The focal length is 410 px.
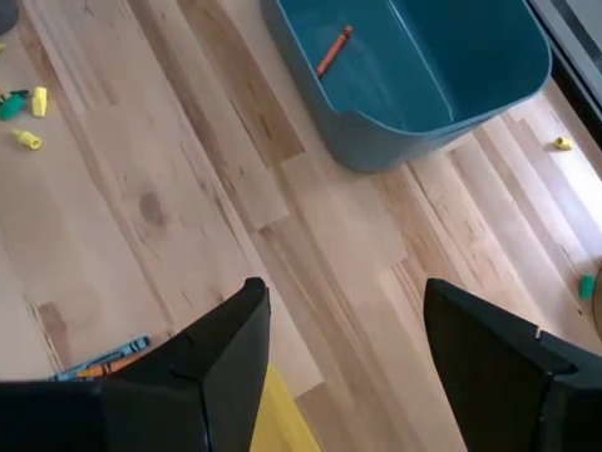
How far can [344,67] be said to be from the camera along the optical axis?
42.8cm

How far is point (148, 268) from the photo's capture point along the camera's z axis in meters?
0.351

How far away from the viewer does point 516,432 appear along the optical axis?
6.5 centimetres

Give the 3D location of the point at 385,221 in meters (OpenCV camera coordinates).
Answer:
(0.083, -0.004, 0.395)

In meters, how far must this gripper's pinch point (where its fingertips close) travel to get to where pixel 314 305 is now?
0.262

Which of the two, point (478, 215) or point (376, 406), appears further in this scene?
point (478, 215)

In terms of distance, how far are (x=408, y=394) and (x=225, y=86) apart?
33.8 centimetres

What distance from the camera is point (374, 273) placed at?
0.381m

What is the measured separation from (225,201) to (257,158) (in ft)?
0.172

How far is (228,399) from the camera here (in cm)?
6.9

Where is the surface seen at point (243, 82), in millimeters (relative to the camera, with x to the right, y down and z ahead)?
(-57, -144, 408)

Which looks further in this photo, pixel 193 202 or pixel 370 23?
pixel 370 23

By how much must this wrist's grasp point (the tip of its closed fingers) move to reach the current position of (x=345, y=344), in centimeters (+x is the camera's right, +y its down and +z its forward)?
(2.6, 8.7, 25.2)

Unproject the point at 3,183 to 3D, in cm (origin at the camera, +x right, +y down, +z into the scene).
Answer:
(-25.2, -3.6, 34.9)

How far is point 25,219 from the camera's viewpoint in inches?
13.57

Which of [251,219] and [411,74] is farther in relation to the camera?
[411,74]

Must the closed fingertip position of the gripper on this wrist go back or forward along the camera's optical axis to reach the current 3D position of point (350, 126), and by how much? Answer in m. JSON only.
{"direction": "forward", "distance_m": 0.209}

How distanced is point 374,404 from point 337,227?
0.528 ft

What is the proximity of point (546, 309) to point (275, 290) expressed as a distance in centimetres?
27.4

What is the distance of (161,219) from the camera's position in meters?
0.363

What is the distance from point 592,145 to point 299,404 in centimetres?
43.5

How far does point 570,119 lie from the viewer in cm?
46.2

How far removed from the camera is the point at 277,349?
1.151 ft

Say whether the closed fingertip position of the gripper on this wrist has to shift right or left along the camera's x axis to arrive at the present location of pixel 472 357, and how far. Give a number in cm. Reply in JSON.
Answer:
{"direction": "right", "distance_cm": 2.0}

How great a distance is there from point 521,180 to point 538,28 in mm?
159
